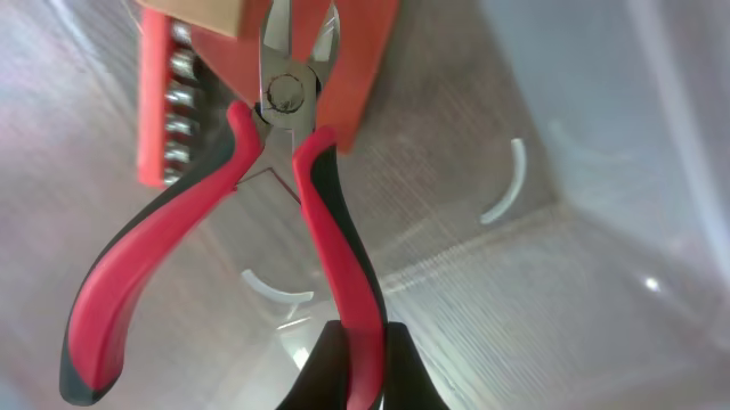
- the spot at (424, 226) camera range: 0.171 m
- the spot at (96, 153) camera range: 0.189 m
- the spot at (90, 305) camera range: 0.082 m
